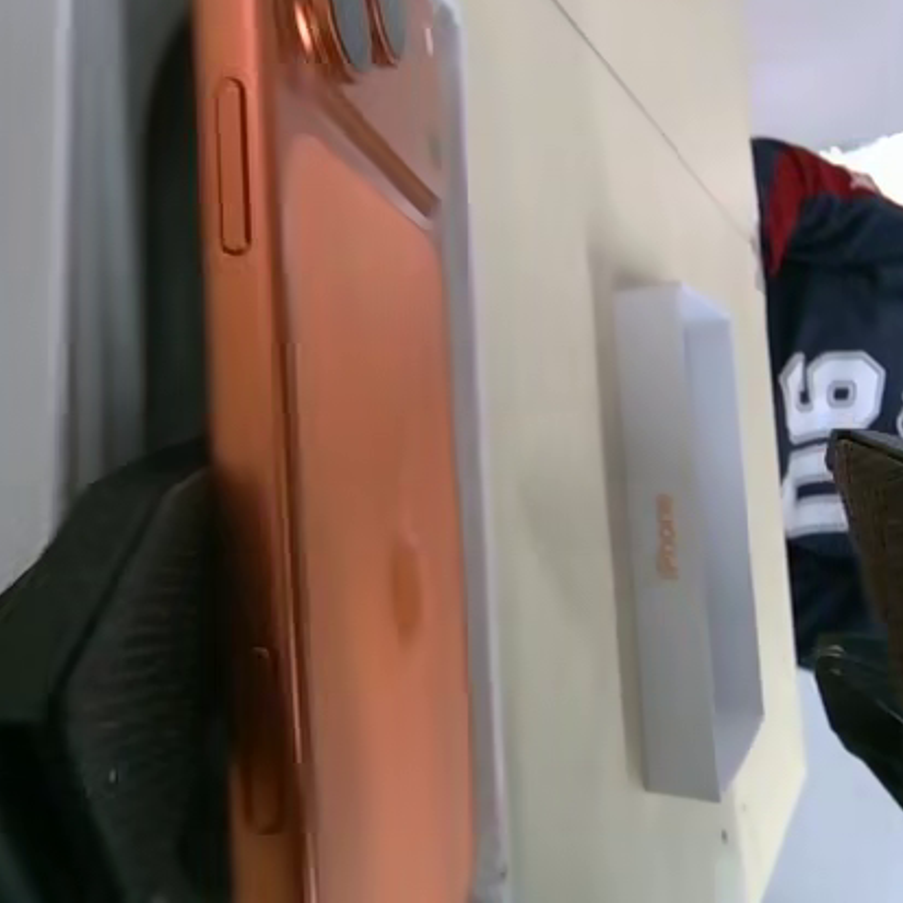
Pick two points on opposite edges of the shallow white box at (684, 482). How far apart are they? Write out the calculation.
True size ≈ 18.4 cm
Edges: (671, 284), (707, 799)
Apparent size = √((707 − 671)² + (799 − 284)²) = 516 px
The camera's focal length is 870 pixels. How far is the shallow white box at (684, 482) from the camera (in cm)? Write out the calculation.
Depth = focal length × true size / apparent size = 870 × 18.4 / 516 = 31.0 cm
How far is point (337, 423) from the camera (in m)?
0.092
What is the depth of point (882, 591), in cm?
9.1
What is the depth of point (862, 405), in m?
1.036
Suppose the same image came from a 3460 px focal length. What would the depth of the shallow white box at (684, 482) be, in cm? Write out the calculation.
Depth = focal length × true size / apparent size = 3460 × 18.4 / 516 = 123.4 cm
